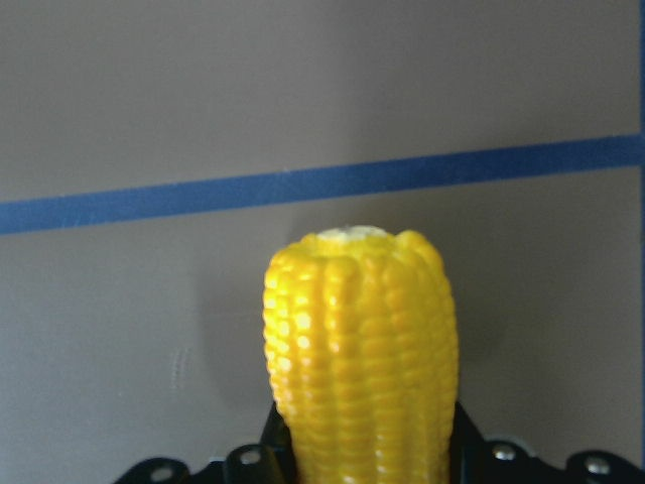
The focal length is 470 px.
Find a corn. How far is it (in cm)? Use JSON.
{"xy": [361, 350], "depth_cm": 10.6}
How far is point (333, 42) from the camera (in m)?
0.138
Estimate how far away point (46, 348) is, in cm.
15.3
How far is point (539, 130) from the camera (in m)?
0.144
